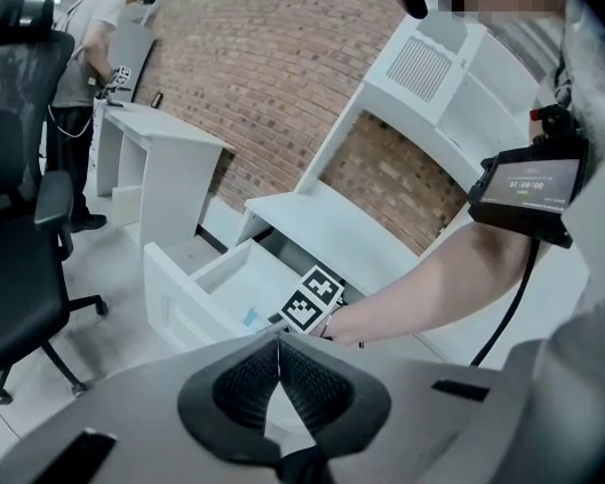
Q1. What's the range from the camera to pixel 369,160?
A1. 86.4 cm.

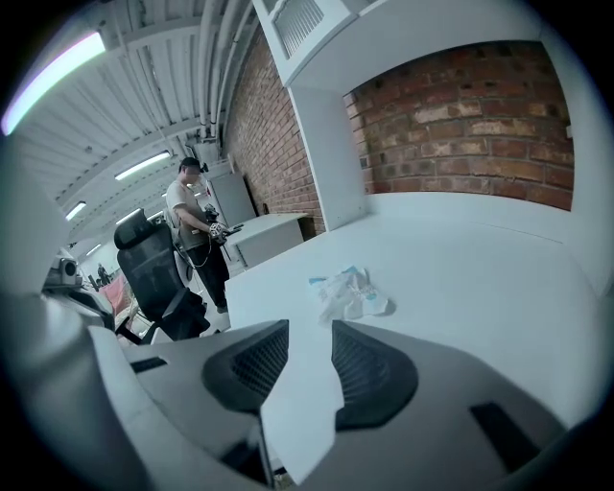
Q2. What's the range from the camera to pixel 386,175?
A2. 51.6 cm.

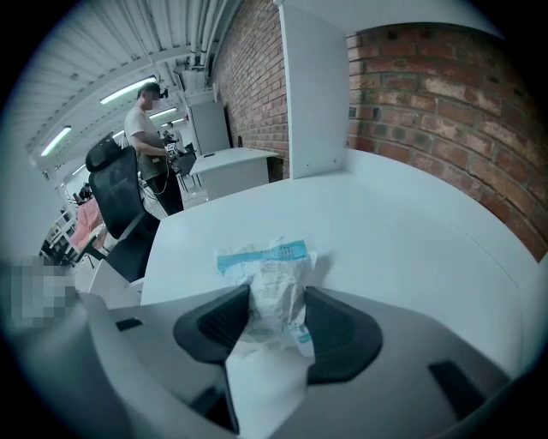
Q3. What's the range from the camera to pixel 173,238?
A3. 19.6 cm.

